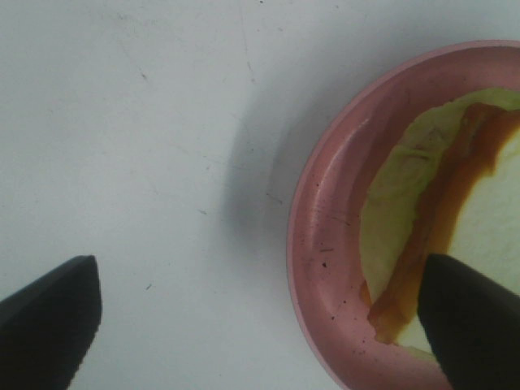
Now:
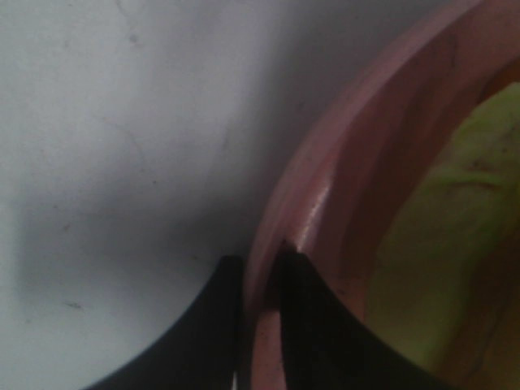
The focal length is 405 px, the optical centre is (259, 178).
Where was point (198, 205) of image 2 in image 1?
[277, 162]
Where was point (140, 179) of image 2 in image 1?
[251, 145]
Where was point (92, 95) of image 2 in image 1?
[237, 103]
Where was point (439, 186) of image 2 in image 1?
[400, 157]
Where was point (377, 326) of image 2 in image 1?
[367, 232]
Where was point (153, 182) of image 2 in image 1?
[257, 147]
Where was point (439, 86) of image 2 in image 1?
[400, 109]
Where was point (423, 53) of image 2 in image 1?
[392, 93]
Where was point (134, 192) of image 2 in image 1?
[247, 152]
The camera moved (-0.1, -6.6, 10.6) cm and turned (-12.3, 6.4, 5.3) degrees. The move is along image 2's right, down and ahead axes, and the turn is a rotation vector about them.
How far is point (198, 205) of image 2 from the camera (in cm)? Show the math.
Same point in image 1: (277, 162)
Lens distortion: small
Without the rotation = (277, 162) rotated by (12.3, -6.4, -5.3) degrees = (226, 73)
Parallax in y = 73 − 205 = -132 px
Pixels from centre = 73 − 178 = -105 px
Depth = (focal length × move down − pixels from centre × move ahead) ÷ parallax = (405 × (-6.6) − (-105) × 10.6) ÷ (-132) = (-2673 − (-1113)) ÷ (-132) = -1560 ÷ (-132) = 11.8 cm
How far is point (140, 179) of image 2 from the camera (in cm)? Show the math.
Same point in image 1: (251, 145)
Lens distortion: small
Without the rotation = (251, 145) rotated by (12.3, -6.4, -5.3) degrees = (197, 57)
Parallax in y = 57 − 179 = -122 px
Pixels from centre = 57 − 178 = -121 px
Depth = (focal length × move down − pixels from centre × move ahead) ÷ parallax = (405 × (-6.6) − (-121) × 10.6) ÷ (-122) = (-2673 − (-1282.6)) ÷ (-122) = -1390.4 ÷ (-122) = 11.4 cm
